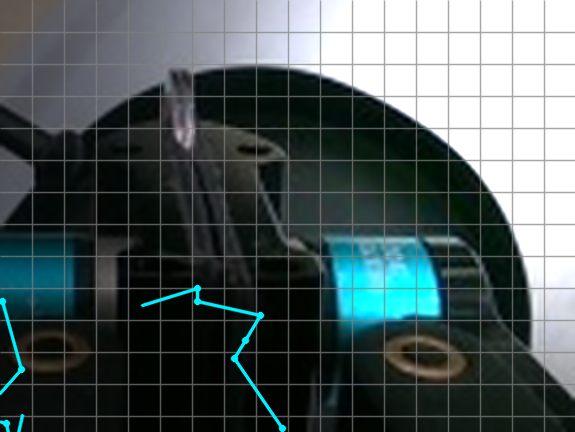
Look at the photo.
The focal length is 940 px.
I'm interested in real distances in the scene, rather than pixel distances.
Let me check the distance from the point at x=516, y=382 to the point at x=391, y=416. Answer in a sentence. A string stretched from the point at x=516, y=382 to the point at x=391, y=416 would measure 1.1 cm.
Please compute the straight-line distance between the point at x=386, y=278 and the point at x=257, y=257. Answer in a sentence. The distance separating the point at x=386, y=278 and the point at x=257, y=257 is roughly 1.2 cm.
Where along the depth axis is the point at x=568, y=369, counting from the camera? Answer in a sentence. In this image, the depth of the point at x=568, y=369 is roughly 31.0 cm.
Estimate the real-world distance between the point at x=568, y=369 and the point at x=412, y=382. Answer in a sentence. distance from the point at x=568, y=369 to the point at x=412, y=382 is roughly 25.0 cm
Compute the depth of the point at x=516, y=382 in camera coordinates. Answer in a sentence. The point at x=516, y=382 appears at a camera distance of 7.5 cm.
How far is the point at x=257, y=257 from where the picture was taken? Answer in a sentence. The camera is separated from the point at x=257, y=257 by 8.8 cm.
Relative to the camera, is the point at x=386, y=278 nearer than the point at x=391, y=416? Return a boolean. False
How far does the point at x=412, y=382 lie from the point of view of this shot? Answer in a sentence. In this image, the depth of the point at x=412, y=382 is roughly 7.3 cm.
